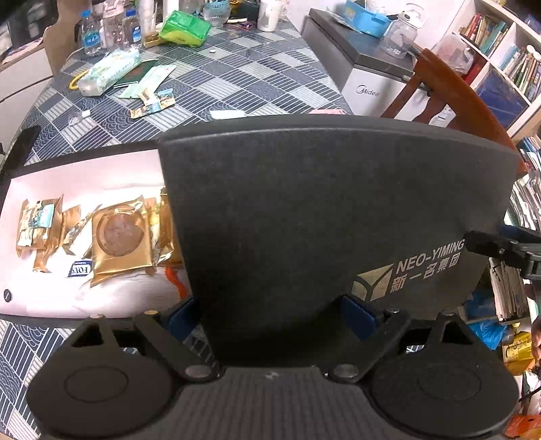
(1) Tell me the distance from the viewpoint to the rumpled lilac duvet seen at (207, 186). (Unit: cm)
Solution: There isn't a rumpled lilac duvet in this view.
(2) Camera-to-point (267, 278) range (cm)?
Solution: About 12.0cm from the camera.
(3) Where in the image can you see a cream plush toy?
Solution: No cream plush toy in view, so I can't say.
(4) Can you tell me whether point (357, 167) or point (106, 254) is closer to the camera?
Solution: Point (357, 167).
